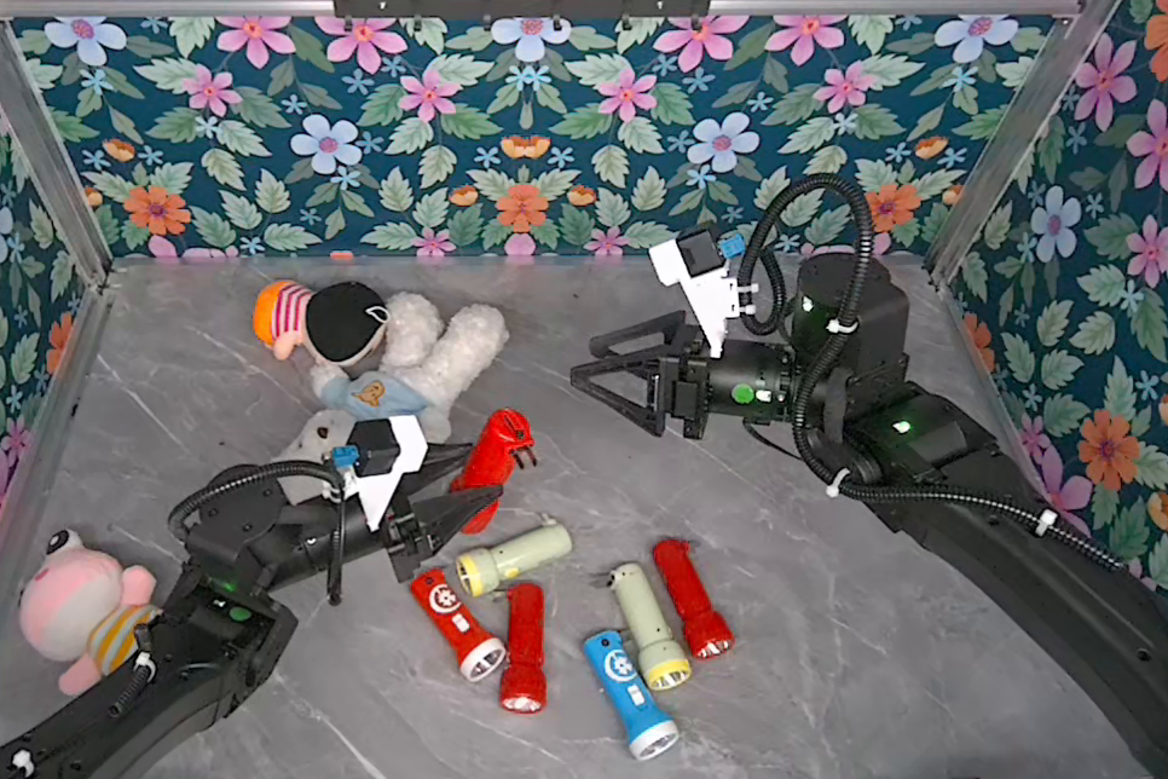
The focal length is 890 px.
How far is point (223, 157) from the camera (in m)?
1.12
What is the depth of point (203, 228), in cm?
122.1
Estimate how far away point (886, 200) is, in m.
1.19
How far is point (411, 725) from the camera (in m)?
0.84
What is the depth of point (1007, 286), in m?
1.13
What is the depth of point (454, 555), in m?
0.94
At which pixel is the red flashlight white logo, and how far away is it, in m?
(480, 657), 0.844 m
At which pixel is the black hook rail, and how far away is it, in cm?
(410, 5), 93.5 cm
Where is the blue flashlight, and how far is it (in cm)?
(652, 736), 79.6 cm
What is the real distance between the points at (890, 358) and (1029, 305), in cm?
66.4
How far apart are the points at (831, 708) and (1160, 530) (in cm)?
38.5
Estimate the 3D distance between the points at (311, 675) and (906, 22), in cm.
95.0
